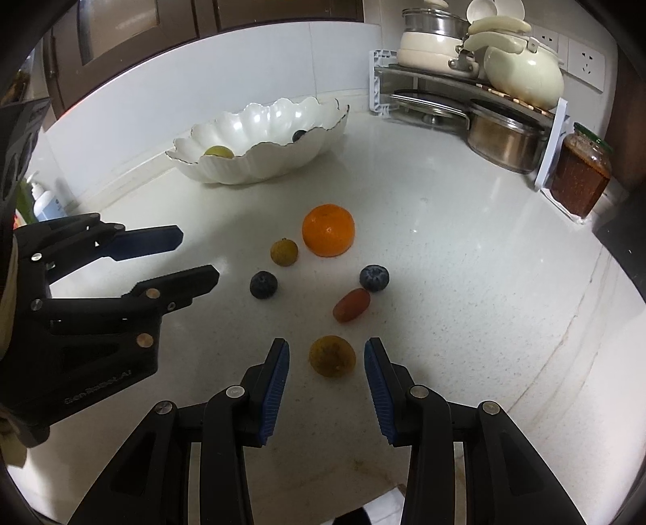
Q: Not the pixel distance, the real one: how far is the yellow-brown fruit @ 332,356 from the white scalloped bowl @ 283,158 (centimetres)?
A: 22.3
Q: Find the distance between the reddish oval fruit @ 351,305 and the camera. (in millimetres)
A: 169
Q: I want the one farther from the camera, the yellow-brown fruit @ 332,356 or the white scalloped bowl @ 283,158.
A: white scalloped bowl
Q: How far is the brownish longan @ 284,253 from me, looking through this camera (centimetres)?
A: 20.1
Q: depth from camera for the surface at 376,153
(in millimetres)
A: 346
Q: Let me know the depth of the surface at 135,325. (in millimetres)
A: 78
